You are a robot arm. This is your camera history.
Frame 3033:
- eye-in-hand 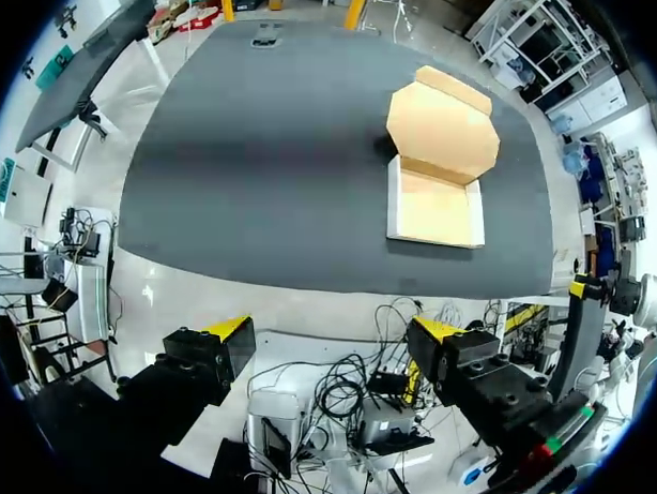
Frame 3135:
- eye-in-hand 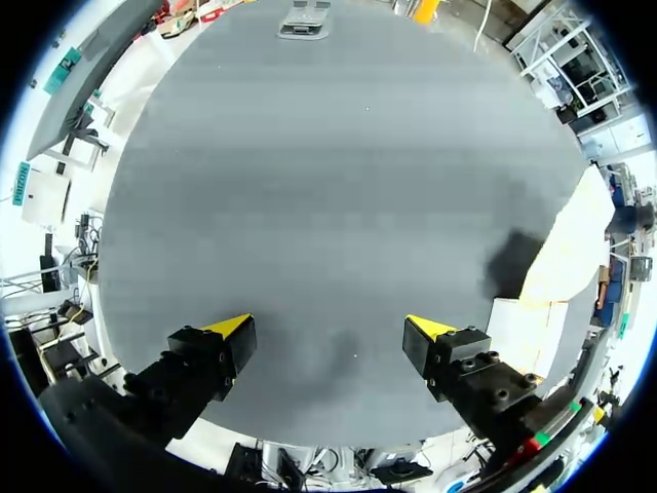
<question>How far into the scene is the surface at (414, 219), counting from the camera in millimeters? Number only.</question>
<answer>199</answer>
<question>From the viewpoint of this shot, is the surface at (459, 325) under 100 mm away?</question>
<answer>No.</answer>
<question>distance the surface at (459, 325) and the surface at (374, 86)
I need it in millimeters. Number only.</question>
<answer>291</answer>
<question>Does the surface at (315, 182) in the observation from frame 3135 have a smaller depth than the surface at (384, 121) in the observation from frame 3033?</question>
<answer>Yes.</answer>
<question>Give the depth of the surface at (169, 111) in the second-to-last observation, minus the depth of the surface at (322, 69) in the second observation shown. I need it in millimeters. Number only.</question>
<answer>125</answer>
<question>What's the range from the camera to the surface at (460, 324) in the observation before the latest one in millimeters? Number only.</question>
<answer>1199</answer>
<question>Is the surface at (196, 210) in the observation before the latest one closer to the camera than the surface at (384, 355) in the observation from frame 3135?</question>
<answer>No.</answer>
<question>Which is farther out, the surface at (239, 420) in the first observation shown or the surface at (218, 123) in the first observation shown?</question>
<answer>surface at (239, 420) in the first observation shown</answer>
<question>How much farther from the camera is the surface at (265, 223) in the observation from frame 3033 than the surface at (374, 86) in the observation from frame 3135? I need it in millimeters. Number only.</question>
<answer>141</answer>
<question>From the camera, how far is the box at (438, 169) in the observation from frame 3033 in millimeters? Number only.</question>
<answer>376</answer>
